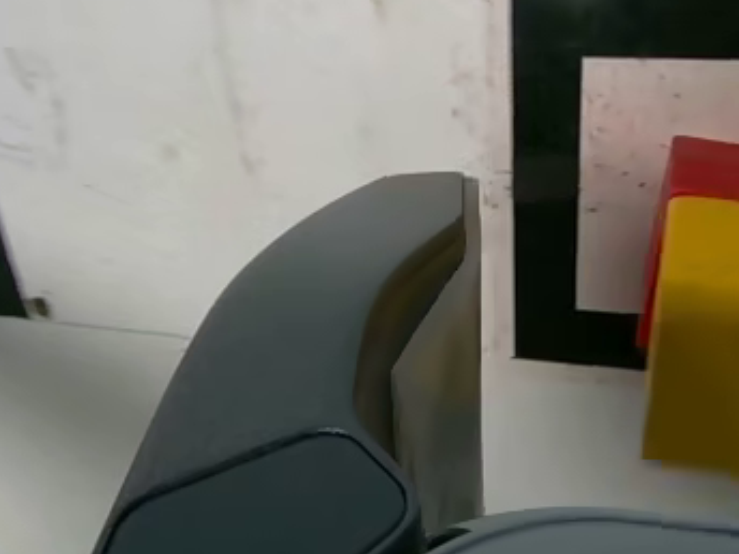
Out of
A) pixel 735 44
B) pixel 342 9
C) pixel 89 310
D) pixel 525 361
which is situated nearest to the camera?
pixel 735 44

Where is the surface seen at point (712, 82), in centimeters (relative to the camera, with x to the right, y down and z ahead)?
(8.2, -4.7, 19.4)

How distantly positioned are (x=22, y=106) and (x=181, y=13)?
2.53 inches

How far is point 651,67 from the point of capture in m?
0.197

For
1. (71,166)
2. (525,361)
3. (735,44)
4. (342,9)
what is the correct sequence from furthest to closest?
(71,166), (525,361), (342,9), (735,44)

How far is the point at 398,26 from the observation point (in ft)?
0.701

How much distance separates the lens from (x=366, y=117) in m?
0.227

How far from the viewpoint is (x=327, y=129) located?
9.16 inches

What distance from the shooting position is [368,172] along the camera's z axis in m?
0.234

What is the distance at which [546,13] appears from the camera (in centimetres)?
20.0

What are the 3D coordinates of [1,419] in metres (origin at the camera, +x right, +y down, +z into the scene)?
(-0.138, 0.054, 0.328)

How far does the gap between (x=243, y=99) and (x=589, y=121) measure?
95mm

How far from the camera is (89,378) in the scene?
30.4cm

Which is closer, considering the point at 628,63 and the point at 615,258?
the point at 628,63

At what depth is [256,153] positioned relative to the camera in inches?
9.56

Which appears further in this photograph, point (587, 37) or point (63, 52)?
point (63, 52)

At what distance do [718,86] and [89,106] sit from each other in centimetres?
17.6

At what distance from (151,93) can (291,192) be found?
0.048 m

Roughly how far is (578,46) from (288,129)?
0.083 meters

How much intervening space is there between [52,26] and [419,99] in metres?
0.109

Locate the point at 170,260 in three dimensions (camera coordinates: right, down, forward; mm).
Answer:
(-61, -5, 269)

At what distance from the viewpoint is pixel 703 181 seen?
0.572 ft

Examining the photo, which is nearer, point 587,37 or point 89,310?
point 587,37
